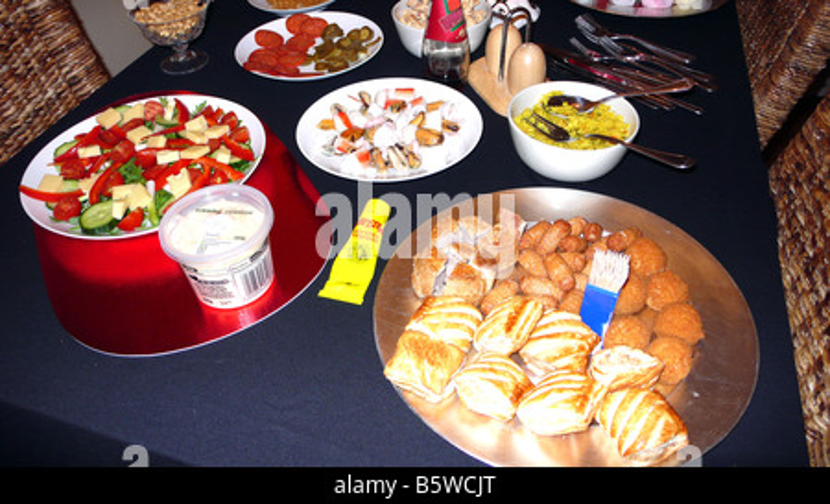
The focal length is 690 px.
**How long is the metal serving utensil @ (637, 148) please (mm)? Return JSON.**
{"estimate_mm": 188}

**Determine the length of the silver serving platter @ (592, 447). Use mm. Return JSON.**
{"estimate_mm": 323}

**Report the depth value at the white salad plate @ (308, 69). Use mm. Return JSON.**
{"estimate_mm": 964}

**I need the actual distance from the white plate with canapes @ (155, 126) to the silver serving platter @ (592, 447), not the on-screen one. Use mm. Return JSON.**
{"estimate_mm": 637}

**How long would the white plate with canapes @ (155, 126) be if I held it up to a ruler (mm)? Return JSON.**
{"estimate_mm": 289}

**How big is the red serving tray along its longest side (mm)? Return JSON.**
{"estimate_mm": 289}

